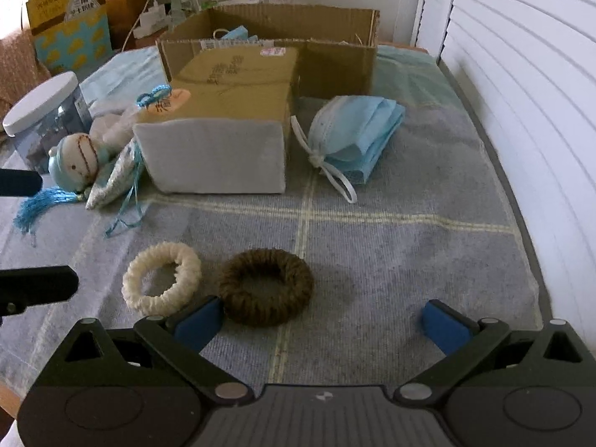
In reality, the brown scrunchie is 4.6 centimetres wide.
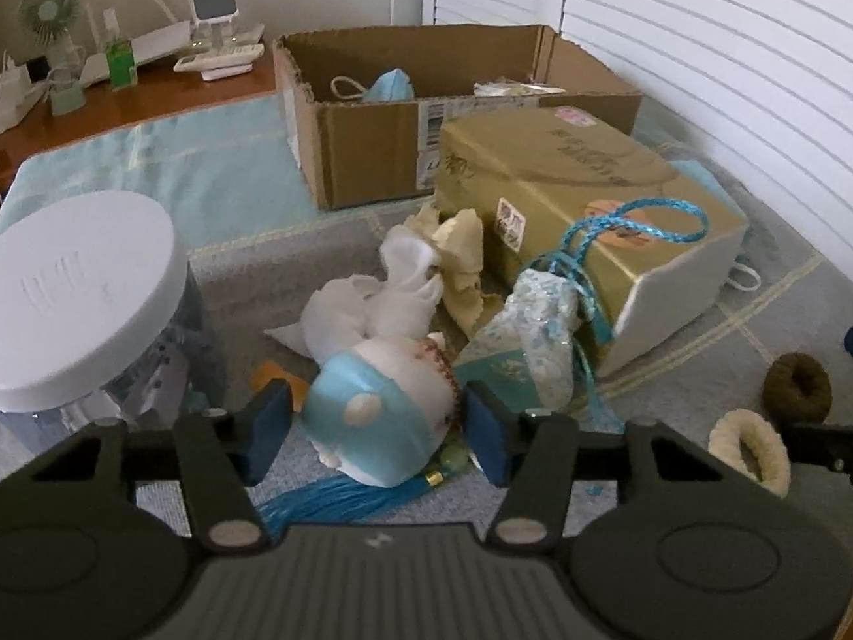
In reality, the round plush toy seen at (377, 412) is 4.3 centimetres wide.
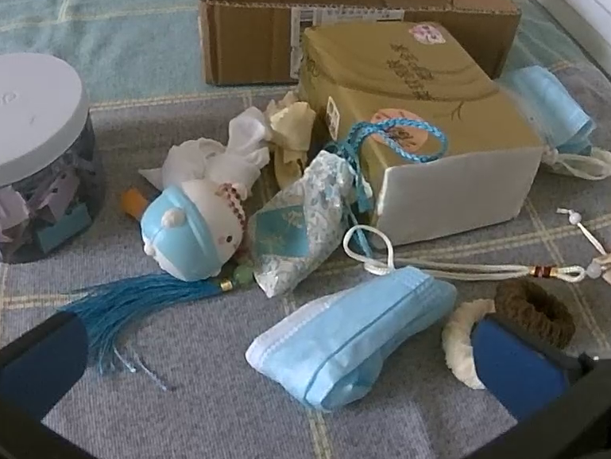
In reality, the blue face mask seen at (330, 348) is 3.8 centimetres wide.
